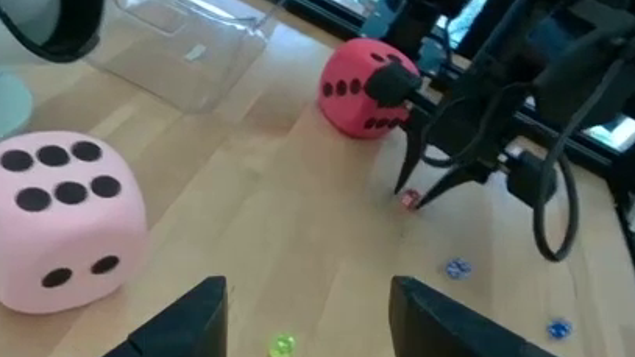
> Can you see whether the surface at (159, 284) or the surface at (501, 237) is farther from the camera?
the surface at (501, 237)
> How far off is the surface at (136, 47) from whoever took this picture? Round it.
roughly 0.59 m
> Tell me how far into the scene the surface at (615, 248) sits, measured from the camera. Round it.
roughly 0.77 m
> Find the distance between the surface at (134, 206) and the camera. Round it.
roughly 0.30 m
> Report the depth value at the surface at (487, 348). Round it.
roughly 0.07 m
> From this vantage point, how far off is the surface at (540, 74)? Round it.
roughly 0.41 m
